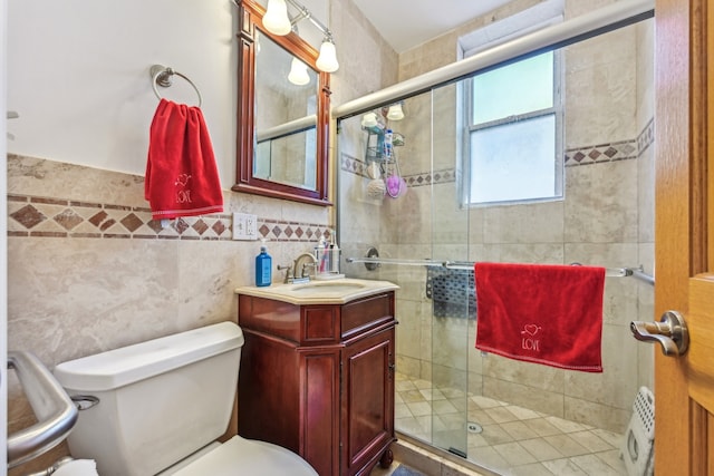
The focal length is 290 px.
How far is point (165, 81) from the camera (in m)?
1.023
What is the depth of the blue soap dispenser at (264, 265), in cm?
130.8
